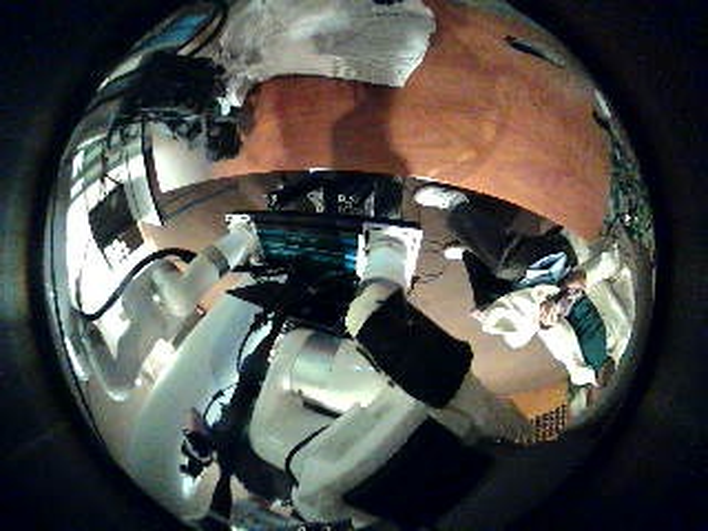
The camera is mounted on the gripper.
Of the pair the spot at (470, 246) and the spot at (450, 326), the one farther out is the spot at (450, 326).
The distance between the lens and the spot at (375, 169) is 252 mm.
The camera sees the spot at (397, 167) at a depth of 240 mm.
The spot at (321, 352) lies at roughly 189 mm from the camera.
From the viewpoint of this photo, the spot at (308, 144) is 255 mm away.
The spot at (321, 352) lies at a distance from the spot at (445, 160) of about 324 mm.
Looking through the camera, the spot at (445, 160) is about 209 mm away.
